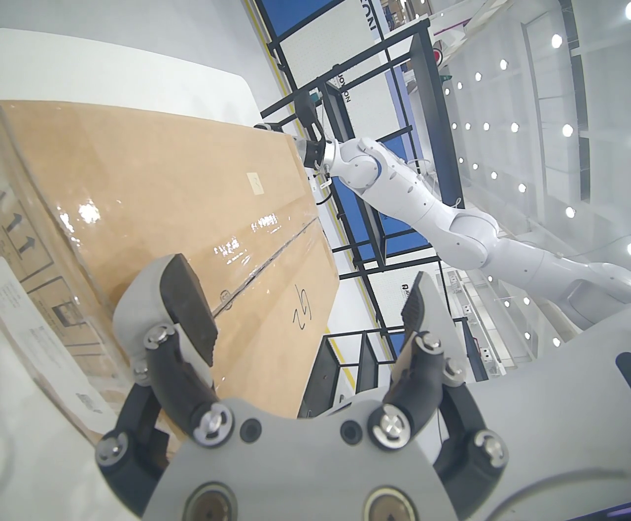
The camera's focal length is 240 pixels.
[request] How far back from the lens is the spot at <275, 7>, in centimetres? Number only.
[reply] 221.7
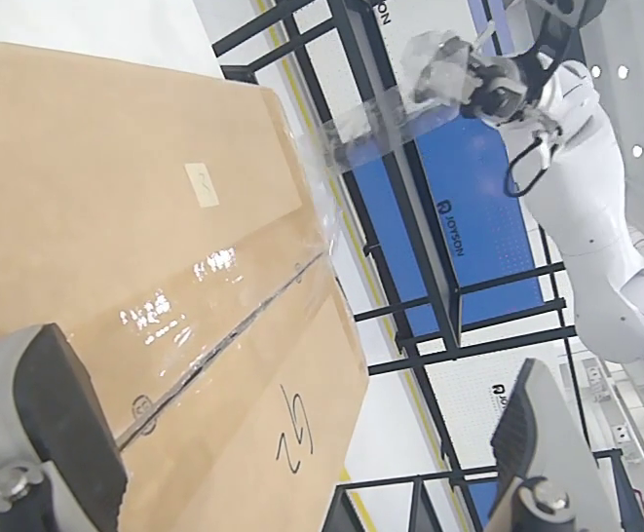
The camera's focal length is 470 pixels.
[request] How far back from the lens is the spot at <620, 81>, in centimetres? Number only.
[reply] 496.4
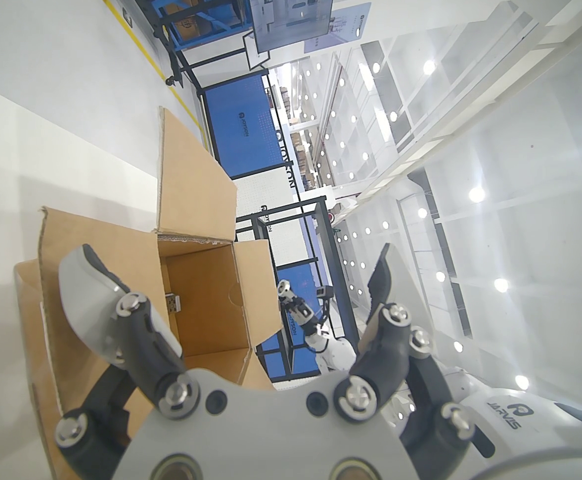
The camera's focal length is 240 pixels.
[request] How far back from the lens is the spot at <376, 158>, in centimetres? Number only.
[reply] 524.3
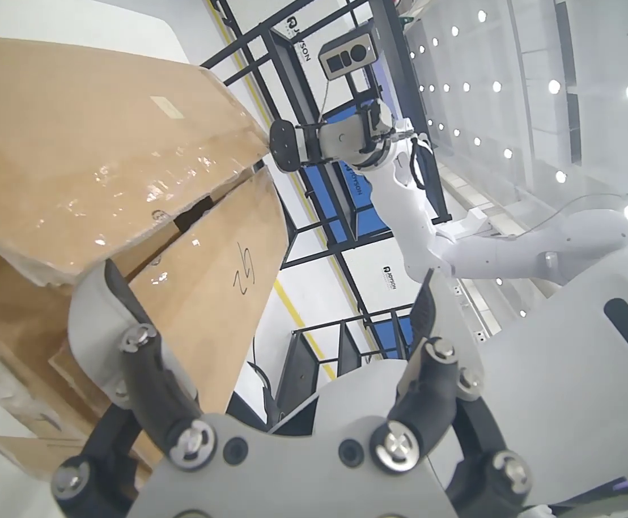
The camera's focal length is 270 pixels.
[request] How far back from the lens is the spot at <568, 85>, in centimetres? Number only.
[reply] 333.5
